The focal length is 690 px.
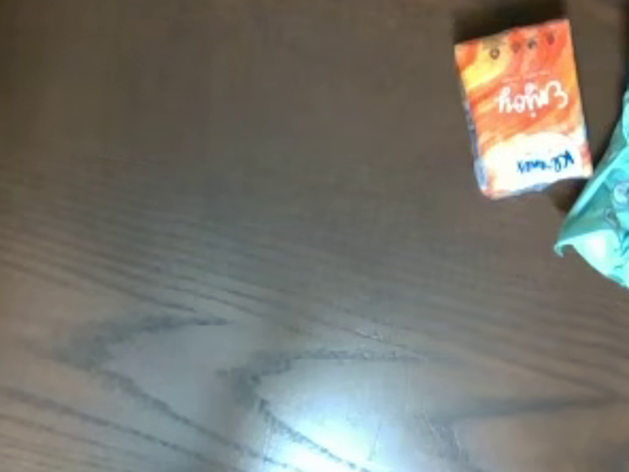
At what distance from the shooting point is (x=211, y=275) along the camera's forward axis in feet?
1.242

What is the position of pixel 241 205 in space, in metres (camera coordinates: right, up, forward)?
(-0.040, 0.016, 0.372)

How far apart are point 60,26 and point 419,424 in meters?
0.289

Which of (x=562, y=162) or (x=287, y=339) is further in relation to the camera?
(x=287, y=339)

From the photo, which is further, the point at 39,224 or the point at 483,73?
the point at 39,224

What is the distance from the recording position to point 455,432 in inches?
15.02

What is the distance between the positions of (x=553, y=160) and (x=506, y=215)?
0.049m

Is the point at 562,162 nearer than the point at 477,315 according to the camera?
Yes

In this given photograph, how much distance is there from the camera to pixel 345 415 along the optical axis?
1.262 feet

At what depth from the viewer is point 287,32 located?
35.8 centimetres

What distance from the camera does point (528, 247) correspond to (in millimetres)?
364

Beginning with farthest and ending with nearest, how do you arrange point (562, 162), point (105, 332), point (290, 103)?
point (105, 332)
point (290, 103)
point (562, 162)

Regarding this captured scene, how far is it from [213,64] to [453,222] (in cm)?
15.0

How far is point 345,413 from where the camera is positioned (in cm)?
38.4

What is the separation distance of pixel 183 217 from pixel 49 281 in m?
0.087

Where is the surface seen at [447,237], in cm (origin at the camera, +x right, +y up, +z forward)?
(7.0, -0.1, 36.6)

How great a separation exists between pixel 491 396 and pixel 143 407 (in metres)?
0.197

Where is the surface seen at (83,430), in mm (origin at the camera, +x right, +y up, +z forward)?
(-136, -114, 397)

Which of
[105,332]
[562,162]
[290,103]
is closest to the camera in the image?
[562,162]

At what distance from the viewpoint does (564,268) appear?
36.4 cm

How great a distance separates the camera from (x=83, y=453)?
0.399 meters

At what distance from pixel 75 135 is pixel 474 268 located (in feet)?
0.742

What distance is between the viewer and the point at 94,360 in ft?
1.281
